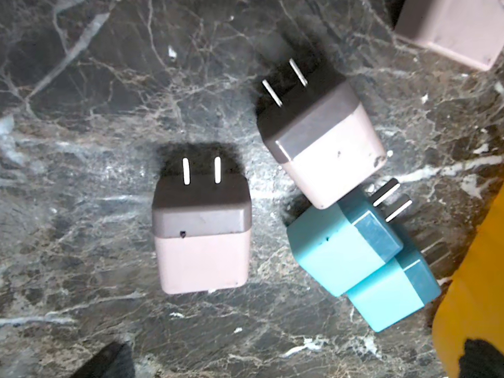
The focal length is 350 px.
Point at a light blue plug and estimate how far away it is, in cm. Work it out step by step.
Location: (398, 289)
Edges: (354, 306), (423, 257)
Span in pixels = √((423 - 354)² + (306 - 257)²) = 85 px
Actual span ≈ 4.4 cm
Depth = focal length × actual span / span in pixels = 350 × 4.4 / 85 = 18.1 cm
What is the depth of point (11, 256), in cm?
16.1
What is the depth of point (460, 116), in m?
0.18
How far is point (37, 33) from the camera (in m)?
0.13
